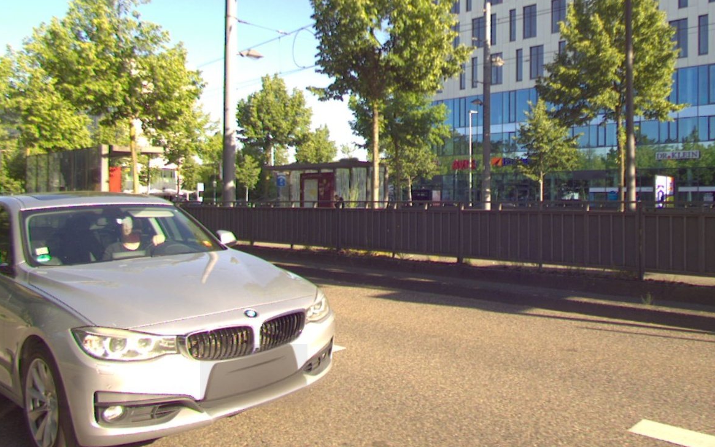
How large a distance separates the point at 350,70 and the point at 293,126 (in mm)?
21199

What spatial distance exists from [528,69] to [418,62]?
138 ft

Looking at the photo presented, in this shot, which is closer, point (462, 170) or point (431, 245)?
point (431, 245)

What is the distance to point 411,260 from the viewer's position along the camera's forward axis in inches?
392

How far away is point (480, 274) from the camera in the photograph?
351 inches

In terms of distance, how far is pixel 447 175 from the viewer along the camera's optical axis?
56.2 meters

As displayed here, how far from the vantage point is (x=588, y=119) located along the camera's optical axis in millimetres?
20121

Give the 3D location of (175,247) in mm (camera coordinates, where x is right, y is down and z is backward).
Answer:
(-1596, 200, -5654)

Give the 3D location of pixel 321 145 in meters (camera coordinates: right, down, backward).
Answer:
(-2.73, -6.07, -49.15)

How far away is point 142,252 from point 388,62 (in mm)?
6950

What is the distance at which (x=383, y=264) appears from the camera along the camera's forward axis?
10372mm

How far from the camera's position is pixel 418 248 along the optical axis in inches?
391

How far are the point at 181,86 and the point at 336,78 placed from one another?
763 centimetres

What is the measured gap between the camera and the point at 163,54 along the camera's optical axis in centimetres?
1955

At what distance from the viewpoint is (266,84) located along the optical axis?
3373cm

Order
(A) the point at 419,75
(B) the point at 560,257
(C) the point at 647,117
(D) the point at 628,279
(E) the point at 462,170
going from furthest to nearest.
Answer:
1. (E) the point at 462,170
2. (C) the point at 647,117
3. (A) the point at 419,75
4. (B) the point at 560,257
5. (D) the point at 628,279

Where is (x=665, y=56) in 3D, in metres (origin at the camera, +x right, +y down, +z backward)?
(9.68, -5.07, -18.12)

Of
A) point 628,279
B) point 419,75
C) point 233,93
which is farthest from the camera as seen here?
point 233,93

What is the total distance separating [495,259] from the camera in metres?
8.80

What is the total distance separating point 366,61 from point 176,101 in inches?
362

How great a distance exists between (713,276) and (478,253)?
320cm

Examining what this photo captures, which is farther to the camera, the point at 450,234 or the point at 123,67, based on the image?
the point at 123,67

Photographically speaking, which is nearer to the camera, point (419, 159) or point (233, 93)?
point (233, 93)
